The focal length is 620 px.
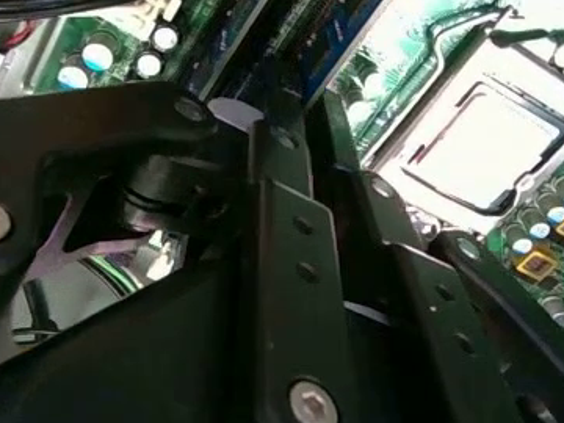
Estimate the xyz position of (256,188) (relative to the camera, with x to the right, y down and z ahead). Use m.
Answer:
(-0.004, -0.004, 0.102)

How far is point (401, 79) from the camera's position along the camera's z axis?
0.553ft

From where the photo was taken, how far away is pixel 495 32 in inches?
6.36

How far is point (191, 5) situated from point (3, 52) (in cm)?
5.7

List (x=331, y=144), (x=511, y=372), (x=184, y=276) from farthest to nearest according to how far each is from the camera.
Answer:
(x=331, y=144), (x=511, y=372), (x=184, y=276)

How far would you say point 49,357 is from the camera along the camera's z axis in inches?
2.59

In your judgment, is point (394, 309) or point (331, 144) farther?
point (331, 144)

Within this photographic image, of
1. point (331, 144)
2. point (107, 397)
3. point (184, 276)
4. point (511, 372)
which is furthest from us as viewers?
point (331, 144)

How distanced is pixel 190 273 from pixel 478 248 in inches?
2.59

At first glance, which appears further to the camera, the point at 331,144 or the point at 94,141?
the point at 331,144

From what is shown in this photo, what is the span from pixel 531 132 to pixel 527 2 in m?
0.037

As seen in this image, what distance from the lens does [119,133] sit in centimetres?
9.8

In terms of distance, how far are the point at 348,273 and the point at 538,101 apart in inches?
3.63

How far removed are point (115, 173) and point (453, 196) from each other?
116mm

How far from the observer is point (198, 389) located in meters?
0.071

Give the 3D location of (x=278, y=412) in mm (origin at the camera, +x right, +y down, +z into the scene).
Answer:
(0, 20, 65)

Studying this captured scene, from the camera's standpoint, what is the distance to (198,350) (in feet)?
0.249

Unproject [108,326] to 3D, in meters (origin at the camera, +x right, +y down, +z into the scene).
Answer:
(-0.020, 0.013, 0.073)

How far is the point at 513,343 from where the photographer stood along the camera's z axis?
112 millimetres

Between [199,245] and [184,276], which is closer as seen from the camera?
[184,276]

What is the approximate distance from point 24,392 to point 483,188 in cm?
15.5

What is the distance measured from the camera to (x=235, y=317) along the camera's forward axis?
0.083m

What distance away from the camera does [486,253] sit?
127mm
